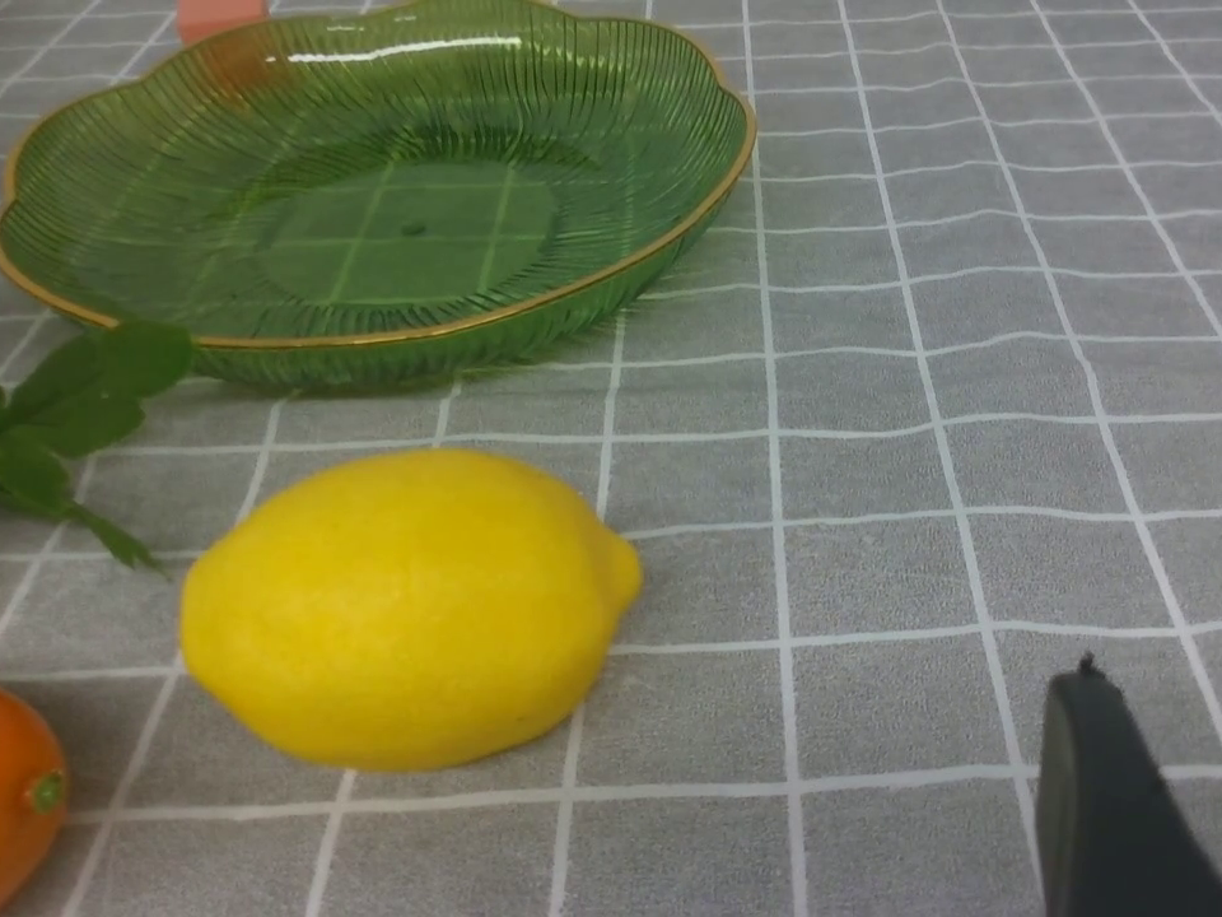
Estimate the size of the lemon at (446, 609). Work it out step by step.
Actual size ≈ 8.6 cm
Edge pixels: (181, 609), (626, 609)
Apparent size = 626 - 181 = 445 px
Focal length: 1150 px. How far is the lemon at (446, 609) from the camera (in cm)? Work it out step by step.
Depth = focal length · actual size / apparent size = 1150 · 8.6 / 445 = 22.2 cm
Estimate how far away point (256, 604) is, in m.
0.22
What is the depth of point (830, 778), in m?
0.24
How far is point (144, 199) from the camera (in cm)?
41.7
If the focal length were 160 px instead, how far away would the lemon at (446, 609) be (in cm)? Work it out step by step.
Depth = focal length · actual size / apparent size = 160 · 8.6 / 445 = 3.1 cm
